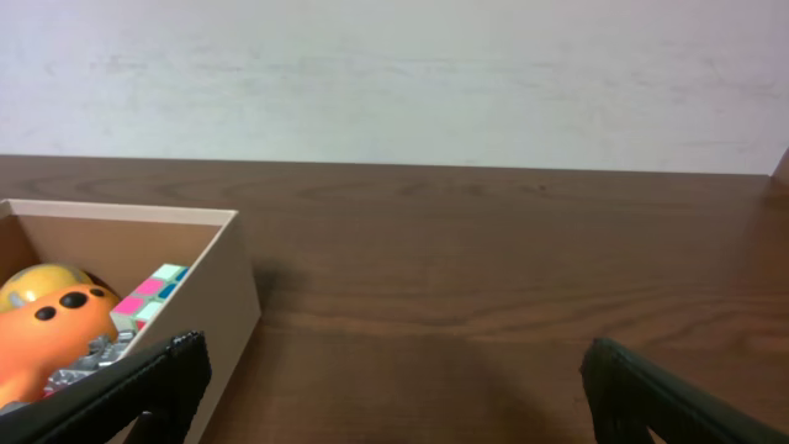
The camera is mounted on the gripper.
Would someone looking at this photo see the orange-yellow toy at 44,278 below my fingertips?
No.
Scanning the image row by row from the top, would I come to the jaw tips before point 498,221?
No.
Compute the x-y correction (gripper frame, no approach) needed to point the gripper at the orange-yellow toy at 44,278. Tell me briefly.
It's 10.1 inches to the left and 3.5 inches down.
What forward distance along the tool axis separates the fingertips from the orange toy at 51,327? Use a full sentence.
The orange toy at 51,327 lies ahead of the gripper tips, along the gripper axis, by 4.7 inches.
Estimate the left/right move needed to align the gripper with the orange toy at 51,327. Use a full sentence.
To line the gripper up with the orange toy at 51,327, it needs to move 8.2 inches to the left.
